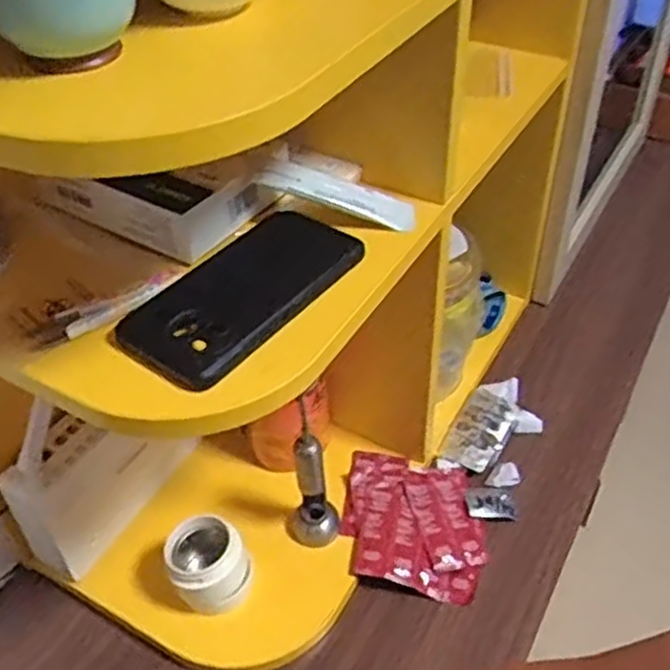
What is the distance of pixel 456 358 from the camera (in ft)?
2.680

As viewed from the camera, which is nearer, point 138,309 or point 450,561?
point 138,309

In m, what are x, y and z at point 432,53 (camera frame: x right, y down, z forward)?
(0.066, -0.190, 0.506)

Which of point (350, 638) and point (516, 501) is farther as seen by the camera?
point (516, 501)

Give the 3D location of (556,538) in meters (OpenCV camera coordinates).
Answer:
(0.224, 0.206, 0.768)

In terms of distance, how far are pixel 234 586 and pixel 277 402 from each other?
0.913ft

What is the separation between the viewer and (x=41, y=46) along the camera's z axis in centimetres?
34.2

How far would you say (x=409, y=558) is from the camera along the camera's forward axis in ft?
2.300

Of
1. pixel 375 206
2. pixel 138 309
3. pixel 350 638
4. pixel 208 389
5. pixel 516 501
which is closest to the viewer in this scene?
pixel 208 389

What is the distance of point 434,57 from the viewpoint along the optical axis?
0.506 m

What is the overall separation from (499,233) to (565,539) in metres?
0.455

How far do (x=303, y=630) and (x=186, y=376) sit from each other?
0.331 metres

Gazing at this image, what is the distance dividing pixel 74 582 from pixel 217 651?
0.145m

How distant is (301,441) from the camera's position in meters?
0.643

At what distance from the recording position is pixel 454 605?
27.03 inches

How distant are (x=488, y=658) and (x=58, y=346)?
0.454m

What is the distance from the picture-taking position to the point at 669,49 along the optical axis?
146.7 cm

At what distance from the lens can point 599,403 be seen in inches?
46.56

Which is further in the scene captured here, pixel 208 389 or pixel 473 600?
pixel 473 600

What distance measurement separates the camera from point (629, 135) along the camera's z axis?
1.209 meters

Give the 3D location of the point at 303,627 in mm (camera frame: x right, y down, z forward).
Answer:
(-28, 253, 664)

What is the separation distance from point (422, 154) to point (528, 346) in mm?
595

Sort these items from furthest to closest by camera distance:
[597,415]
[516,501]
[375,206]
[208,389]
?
[597,415] → [516,501] → [375,206] → [208,389]
